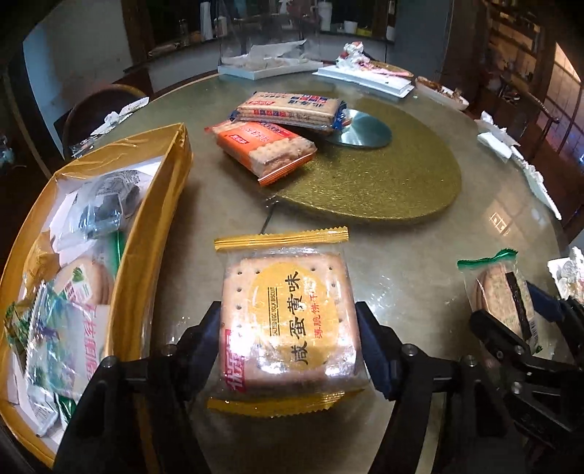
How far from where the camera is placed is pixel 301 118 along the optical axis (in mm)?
196

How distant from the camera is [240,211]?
8.17 inches

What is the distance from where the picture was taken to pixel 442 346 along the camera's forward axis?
13.5cm

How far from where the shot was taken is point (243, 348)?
0.091 m

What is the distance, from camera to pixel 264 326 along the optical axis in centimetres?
9.6

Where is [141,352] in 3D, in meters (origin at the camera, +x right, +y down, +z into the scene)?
(-0.081, 0.058, 0.094)

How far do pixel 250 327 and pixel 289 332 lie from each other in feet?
0.058

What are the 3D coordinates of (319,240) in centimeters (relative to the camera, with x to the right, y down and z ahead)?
(1.7, -0.4, 12.7)

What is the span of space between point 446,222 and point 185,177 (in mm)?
268

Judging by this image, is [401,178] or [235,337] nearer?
[235,337]

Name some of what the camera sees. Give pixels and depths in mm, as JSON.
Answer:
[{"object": "blue-ended cracker pack", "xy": [288, 106], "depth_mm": 196}, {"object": "orange cracker pack", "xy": [263, 146], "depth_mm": 183}, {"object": "gold turntable", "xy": [376, 182], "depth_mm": 201}, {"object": "gold snack box", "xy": [161, 204], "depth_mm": 137}]

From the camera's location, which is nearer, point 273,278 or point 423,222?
point 273,278

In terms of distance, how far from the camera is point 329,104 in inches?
7.94

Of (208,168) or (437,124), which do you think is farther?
(437,124)

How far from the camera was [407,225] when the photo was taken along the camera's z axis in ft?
0.648

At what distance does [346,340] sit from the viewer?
3.66 inches

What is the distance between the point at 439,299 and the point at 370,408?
0.105m
